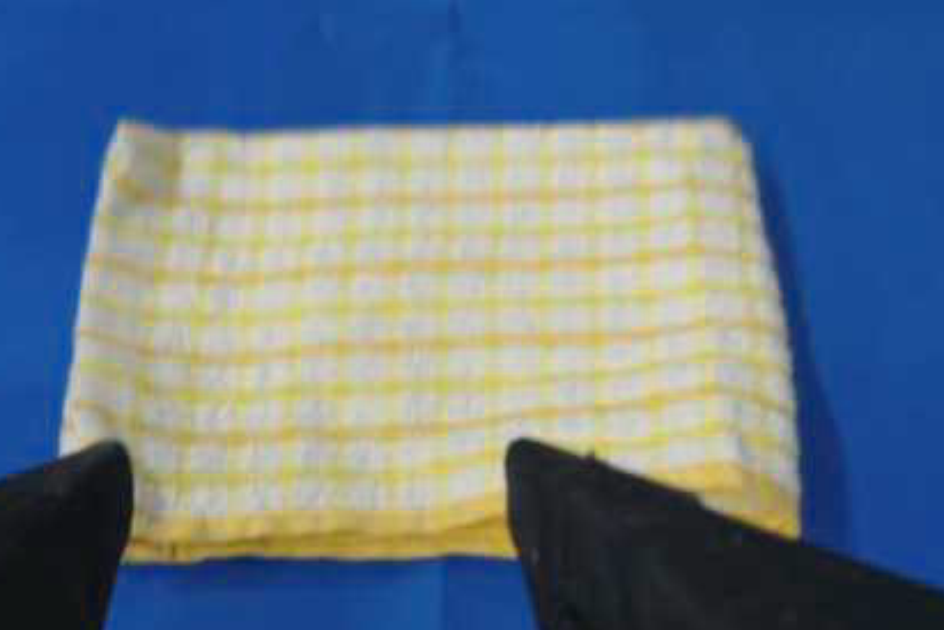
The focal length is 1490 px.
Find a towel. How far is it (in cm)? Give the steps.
Pixel: (329, 318)
Opposite edges: (73, 342), (783, 336)
Size in pixels = √((783 − 73)² + (342 − 336)²) = 710 px
Actual size ≈ 18.0 cm
Depth = focal length × actual size ÷ size in pixels = 1490 × 18.0 ÷ 710 = 37.8 cm
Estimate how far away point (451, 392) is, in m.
0.375
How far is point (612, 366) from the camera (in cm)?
36.8
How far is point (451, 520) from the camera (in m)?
0.351
